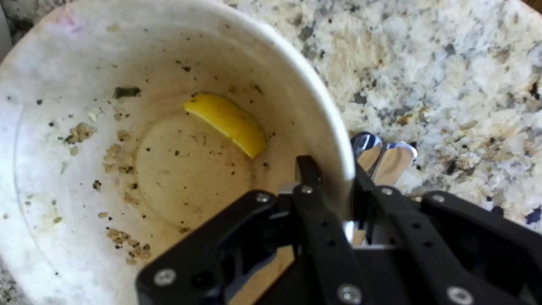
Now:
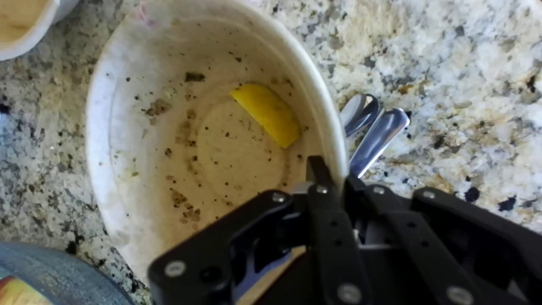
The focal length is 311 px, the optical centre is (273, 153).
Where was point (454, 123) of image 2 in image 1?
[464, 145]
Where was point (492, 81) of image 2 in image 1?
[494, 95]
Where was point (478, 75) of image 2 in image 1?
[478, 92]
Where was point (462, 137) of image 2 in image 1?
[475, 158]
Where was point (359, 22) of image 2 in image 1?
[340, 58]
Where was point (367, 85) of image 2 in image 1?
[363, 123]
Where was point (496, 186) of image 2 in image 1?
[518, 200]
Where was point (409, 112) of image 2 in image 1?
[413, 143]
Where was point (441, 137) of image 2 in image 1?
[452, 161]
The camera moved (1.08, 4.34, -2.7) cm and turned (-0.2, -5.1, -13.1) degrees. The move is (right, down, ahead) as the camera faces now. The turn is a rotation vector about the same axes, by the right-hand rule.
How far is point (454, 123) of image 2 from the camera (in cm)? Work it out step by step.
Match in image 1: (464, 145)
Lens distortion: small
Corrected for the turn = (464, 145) rotated by (0.2, 5.1, 13.1) degrees = (501, 193)
Disparity in y = 193 - 123 = 70 px
Pixels from centre = 193 - 153 = 40 px
Depth = (focal length · move down - pixels from centre · move ahead) / disparity = (311 · 4.34 - 40 · (-2.7)) / 70 = (1349.74 - (-108)) / 70 = 1457.74 / 70 = 20.8 cm
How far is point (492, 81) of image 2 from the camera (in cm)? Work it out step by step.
Match in image 1: (494, 95)
Lens distortion: small
Corrected for the turn = (494, 95) rotated by (0.2, 5.1, 13.1) degrees = (547, 148)
Disparity in y = 148 - 81 = 67 px
Pixels from centre = 148 - 153 = -5 px
Depth = (focal length · move down - pixels from centre · move ahead) / disparity = (311 · 4.34 - (-5) · (-2.7)) / 67 = (1349.74 - 13.5) / 67 = 1336.24 / 67 = 19.9 cm
